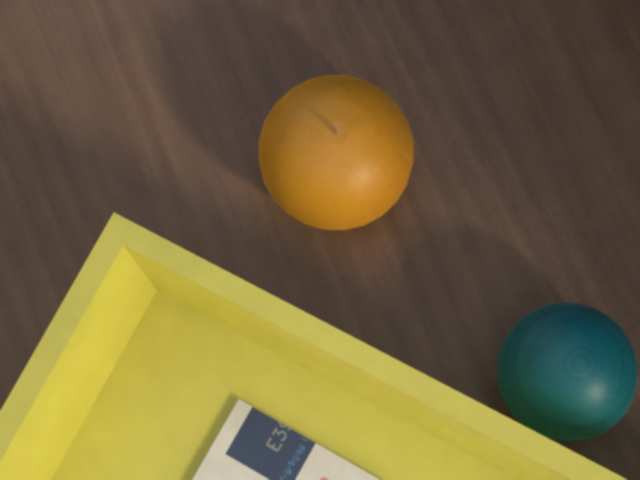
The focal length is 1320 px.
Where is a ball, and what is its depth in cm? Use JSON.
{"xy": [567, 371], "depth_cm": 60.4}
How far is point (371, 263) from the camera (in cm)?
68.1
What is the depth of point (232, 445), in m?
0.655
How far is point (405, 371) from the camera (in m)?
0.549
